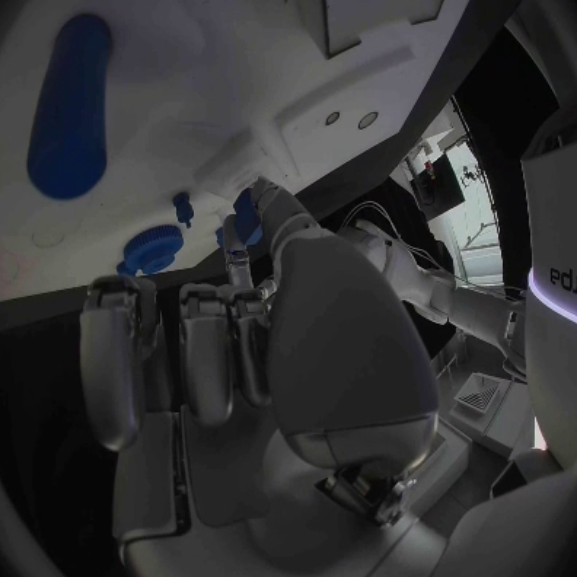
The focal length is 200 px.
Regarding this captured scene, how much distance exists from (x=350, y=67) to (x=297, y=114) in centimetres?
4.5

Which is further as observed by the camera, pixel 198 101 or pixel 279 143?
pixel 279 143

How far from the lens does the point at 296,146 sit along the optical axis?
0.476 ft

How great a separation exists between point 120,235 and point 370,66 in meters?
0.22

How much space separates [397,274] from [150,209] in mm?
484

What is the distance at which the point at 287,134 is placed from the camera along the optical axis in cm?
12.5

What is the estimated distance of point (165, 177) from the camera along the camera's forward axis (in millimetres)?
104

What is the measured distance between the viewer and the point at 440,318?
1.496ft

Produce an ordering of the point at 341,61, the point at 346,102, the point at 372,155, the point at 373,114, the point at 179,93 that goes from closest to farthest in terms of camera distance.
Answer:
the point at 179,93
the point at 341,61
the point at 346,102
the point at 373,114
the point at 372,155

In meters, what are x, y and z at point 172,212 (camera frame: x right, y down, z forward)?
(-0.100, -0.052, 0.145)

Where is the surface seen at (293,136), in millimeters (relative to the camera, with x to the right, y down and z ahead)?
(5, -92, 130)

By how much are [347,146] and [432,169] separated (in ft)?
5.27

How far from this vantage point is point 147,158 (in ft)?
0.27

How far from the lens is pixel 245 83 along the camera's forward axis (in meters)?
0.08

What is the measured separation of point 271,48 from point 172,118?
0.184 feet

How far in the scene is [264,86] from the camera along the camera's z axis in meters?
0.08

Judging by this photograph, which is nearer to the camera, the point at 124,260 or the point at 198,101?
the point at 198,101

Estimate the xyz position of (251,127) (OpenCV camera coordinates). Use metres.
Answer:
(-0.024, -0.084, 0.109)

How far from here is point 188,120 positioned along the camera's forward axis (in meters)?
0.08

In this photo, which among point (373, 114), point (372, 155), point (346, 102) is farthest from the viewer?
point (372, 155)

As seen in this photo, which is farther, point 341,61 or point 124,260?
point 124,260

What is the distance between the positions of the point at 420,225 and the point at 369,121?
4.801ft

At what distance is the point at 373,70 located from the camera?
3.72 inches
